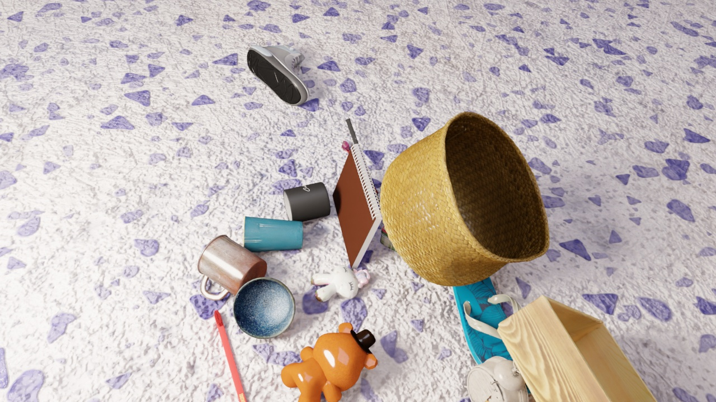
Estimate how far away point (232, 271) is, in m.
0.956
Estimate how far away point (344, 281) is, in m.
1.012
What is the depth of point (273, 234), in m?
1.039
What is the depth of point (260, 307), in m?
0.934
